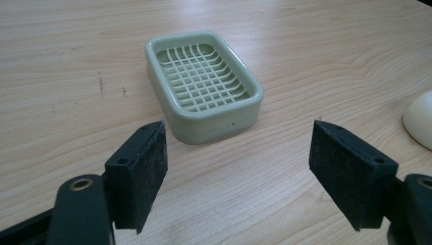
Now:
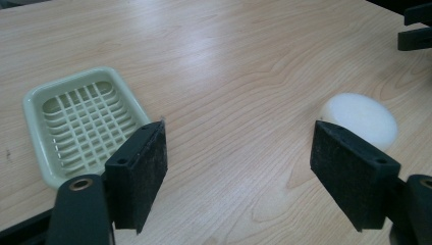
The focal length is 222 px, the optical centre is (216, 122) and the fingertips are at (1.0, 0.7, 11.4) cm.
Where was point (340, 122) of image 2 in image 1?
out of view
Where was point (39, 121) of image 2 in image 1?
[159, 66]
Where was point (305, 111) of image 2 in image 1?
[390, 104]
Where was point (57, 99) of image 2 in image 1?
[167, 52]
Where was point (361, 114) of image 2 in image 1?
out of view
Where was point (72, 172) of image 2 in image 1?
[190, 110]
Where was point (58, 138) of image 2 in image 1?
[173, 83]
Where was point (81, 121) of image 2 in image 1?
[188, 73]
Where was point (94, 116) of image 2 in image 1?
[199, 71]
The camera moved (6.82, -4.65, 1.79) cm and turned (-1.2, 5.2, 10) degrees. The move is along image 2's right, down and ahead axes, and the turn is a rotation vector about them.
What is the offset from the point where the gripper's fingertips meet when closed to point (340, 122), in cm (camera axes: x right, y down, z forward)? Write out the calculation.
In image 1: out of view, so can't triangulate
Depth by eye ≈ 19.6 cm
Right of the camera ≈ 11.1 cm
Down from the camera ≈ 0.0 cm
Offset = (right, down, depth) - fingertips = (11.1, 0.0, 19.6) - (1.0, 0.7, 11.4) = (10.1, -0.7, 8.2) cm
Is that point where the fingertips would close? no
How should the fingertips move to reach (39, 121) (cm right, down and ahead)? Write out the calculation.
In image 1: (159, 66)
Lens distortion: small
Without the rotation = (159, 66) rotated by (1.2, -5.2, -10) degrees = (127, 72)
Parallax in x = 127 - 39 = 88 px
Pixels from centre = 127 - 216 = -89 px
Depth = (focal length * move right - pixels from centre * move ahead) / parallax = (222 * 6.82 - (-89) * 1.79) / 88 = (1514.04 - (-159.31)) / 88 = 1673.35 / 88 = 19.0 cm
Right of the camera ≈ -15.3 cm
Down from the camera ≈ -0.1 cm
Offset = (right, down, depth) - fingertips = (-15.3, -0.1, 19.0) - (1.0, 0.7, 11.4) = (-16.3, -0.8, 7.6) cm
Is that point where the fingertips would close? no
